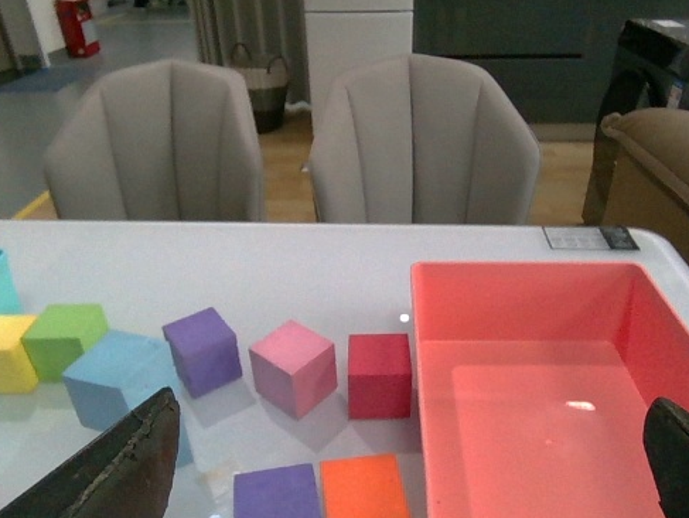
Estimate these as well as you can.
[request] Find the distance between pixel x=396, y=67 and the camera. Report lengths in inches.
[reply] 42.4 inches
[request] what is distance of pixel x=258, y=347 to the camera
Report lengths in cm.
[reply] 56.2 centimetres
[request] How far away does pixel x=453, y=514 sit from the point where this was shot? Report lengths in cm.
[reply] 45.1 centimetres
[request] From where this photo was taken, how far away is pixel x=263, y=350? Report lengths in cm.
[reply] 55.9 centimetres
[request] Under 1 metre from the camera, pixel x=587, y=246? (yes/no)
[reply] yes
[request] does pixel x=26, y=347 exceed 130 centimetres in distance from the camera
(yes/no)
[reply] no
